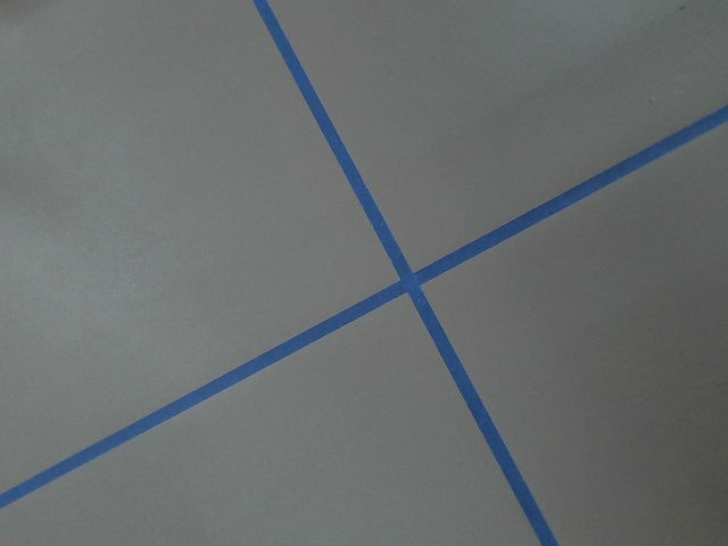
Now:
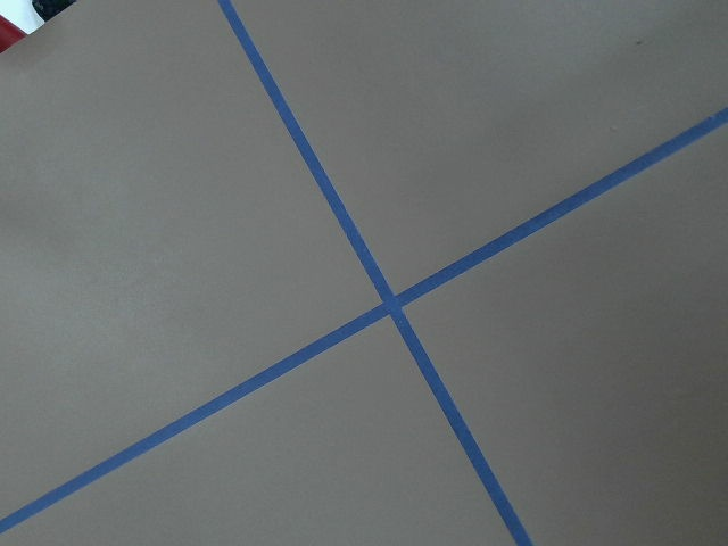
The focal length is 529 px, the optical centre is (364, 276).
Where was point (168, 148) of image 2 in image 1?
[173, 110]
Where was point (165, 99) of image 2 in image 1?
[170, 57]
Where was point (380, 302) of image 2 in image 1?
[397, 279]
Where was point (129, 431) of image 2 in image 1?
[128, 409]
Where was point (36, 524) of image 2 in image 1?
[30, 504]
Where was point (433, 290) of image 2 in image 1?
[455, 268]
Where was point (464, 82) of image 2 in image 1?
[493, 46]
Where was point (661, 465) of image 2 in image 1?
[692, 457]
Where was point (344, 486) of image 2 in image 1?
[355, 471]
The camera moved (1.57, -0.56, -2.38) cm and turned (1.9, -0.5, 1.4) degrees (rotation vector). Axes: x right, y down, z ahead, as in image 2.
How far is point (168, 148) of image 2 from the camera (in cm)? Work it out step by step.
Match in image 1: (173, 110)
Lens distortion: small
Without the rotation = (173, 110) rotated by (-1.9, 0.5, -1.4) degrees = (176, 134)
Shift in y = 134 − 148 = -14 px
Pixels from centre = 134 − 276 = -142 px
Depth = (focal length × move down − pixels from centre × move ahead) / shift = (529 × (-0.56) − (-142) × (-2.38)) / (-14) = (-296.24 − 337.96) / (-14) = -634.2 / (-14) = 45.3 cm
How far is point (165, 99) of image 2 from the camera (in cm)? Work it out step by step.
Match in image 1: (170, 57)
Lens distortion: small
Without the rotation = (170, 57) rotated by (-1.9, 0.5, -1.4) degrees = (173, 83)
Shift in y = 83 − 99 = -16 px
Pixels from centre = 83 − 276 = -193 px
Depth = (focal length × move down − pixels from centre × move ahead) / shift = (529 × (-0.56) − (-193) × (-2.38)) / (-16) = (-296.24 − 459.34) / (-16) = -755.58 / (-16) = 47.2 cm
